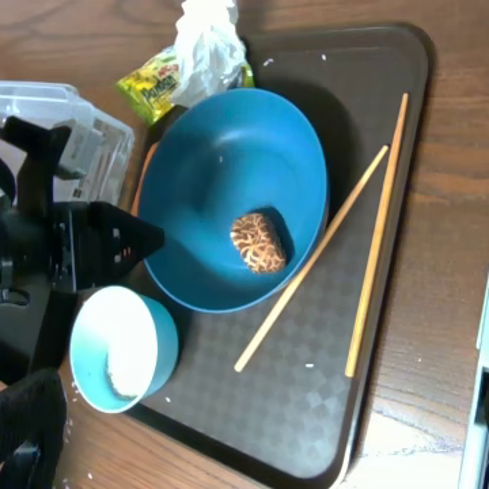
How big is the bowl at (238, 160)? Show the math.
True size ≈ 19.8 cm
Opposite edges: (221, 94), (247, 305)
Apparent size = √((247 - 221)² + (305 - 94)²) = 213 px
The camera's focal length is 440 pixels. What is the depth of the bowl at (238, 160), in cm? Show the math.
Distance from the camera = focal length × true size / apparent size = 440 × 19.8 / 213 = 40.9 cm
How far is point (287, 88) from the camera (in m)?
0.431
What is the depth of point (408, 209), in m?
0.360
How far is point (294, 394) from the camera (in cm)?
38.0
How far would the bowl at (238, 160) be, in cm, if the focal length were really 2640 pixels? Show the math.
Distance from the camera = focal length × true size / apparent size = 2640 × 19.8 / 213 = 245.4 cm
